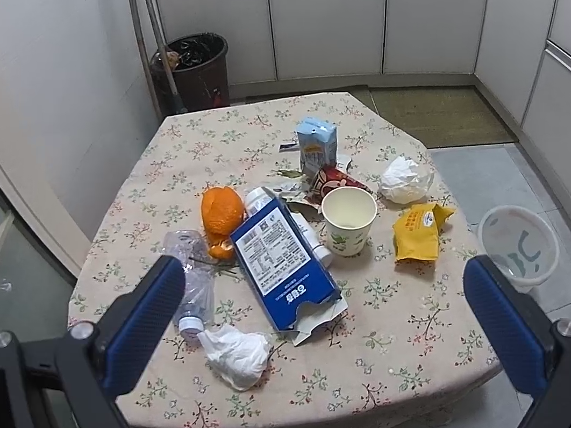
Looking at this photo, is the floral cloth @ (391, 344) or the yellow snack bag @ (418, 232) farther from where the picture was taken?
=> the yellow snack bag
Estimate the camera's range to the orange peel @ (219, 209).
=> 0.453 metres
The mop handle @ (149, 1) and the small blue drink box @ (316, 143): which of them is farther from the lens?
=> the mop handle
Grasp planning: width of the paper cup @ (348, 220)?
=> 0.069 metres
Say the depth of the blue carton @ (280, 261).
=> 0.396 metres
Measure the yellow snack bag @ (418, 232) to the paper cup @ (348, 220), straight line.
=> 0.099 metres
